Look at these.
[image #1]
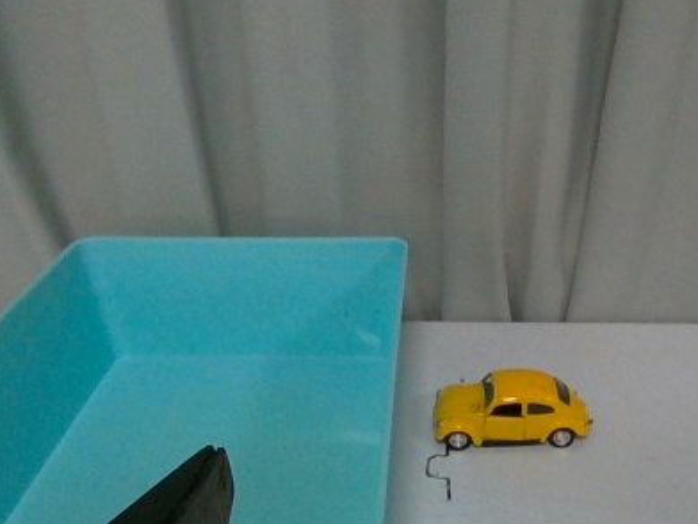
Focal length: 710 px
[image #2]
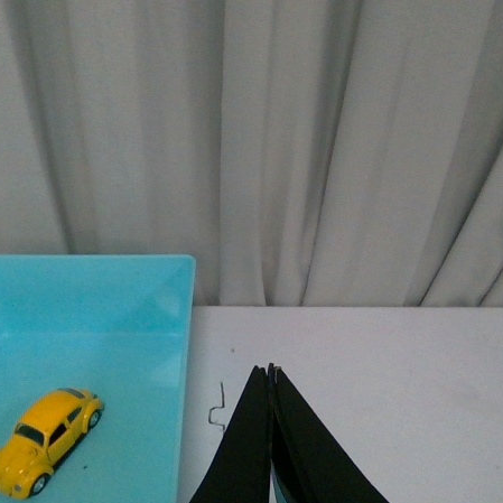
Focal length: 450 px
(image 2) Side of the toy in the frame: left.
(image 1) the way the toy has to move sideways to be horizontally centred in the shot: left.
